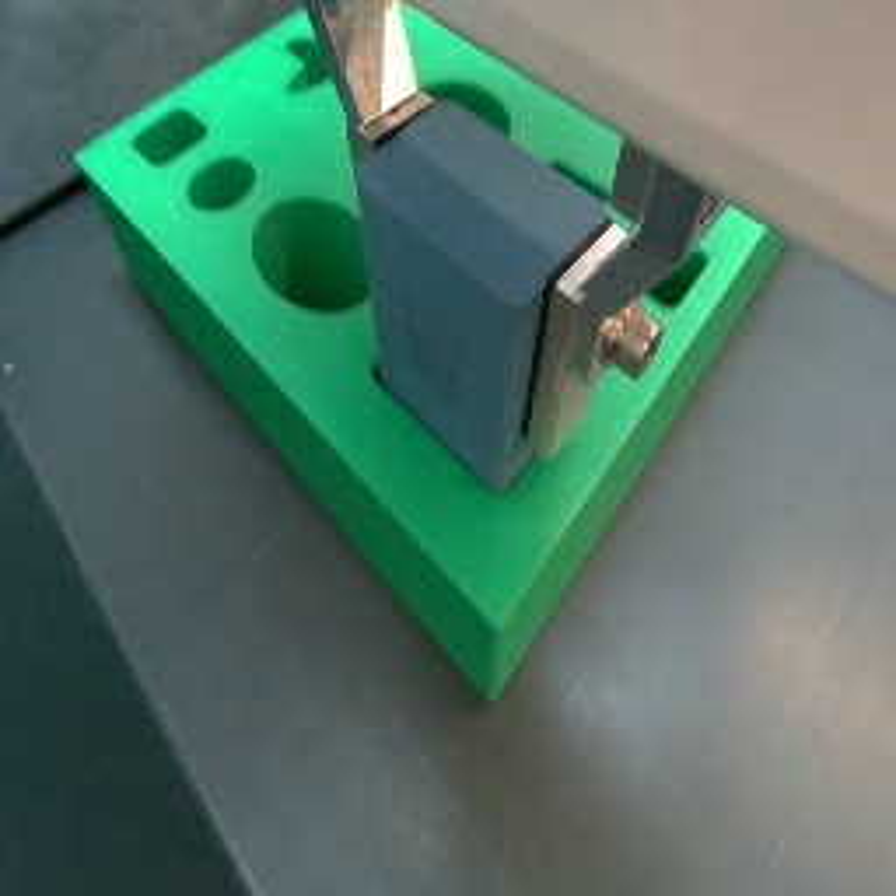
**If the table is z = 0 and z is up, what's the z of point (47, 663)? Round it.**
Point (47, 663) is 3 centimetres above the table.

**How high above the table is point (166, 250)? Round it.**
Measured up from the table, point (166, 250) is at 5 centimetres.

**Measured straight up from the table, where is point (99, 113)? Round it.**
Point (99, 113) is 2 centimetres above the table.

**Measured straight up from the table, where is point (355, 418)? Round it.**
Relative to the table, the height of point (355, 418) is 5 centimetres.

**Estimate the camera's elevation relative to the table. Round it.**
The lens's height over the table is 18 centimetres.

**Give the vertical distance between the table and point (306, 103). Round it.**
Relative to the table, the height of point (306, 103) is 5 centimetres.

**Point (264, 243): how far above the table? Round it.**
Point (264, 243) is 4 centimetres above the table.

